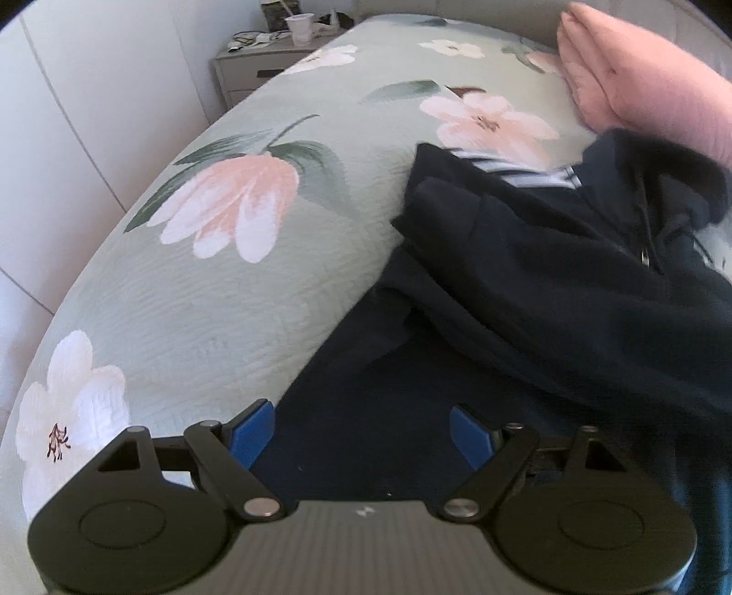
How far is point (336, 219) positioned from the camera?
1.004ft

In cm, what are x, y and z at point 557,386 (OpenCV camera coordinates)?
(13.2, 4.2, 20.8)

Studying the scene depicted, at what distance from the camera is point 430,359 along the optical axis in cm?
22.6

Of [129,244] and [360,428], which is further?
[129,244]

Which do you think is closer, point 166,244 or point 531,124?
point 166,244

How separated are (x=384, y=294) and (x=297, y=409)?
93mm

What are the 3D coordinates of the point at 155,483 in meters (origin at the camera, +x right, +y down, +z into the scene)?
(-0.046, 0.035, 0.061)

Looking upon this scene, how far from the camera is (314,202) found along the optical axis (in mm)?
318

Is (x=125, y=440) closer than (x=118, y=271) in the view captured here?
Yes

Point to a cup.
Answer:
[299,29]

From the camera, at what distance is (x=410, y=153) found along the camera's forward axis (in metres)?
0.35

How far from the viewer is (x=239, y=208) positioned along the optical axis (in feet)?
1.05

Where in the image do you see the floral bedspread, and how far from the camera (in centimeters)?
(206,320), 26.2 centimeters

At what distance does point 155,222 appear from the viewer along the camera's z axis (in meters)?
0.32

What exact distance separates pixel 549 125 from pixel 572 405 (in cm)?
43.2

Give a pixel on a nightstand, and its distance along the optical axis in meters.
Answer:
(246, 68), 0.921 meters

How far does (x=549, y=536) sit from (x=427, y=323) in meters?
0.19

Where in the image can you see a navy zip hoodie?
(526,284)

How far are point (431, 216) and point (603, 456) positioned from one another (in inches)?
7.94

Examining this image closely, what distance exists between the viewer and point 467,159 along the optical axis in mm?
329

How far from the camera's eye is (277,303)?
0.27 metres
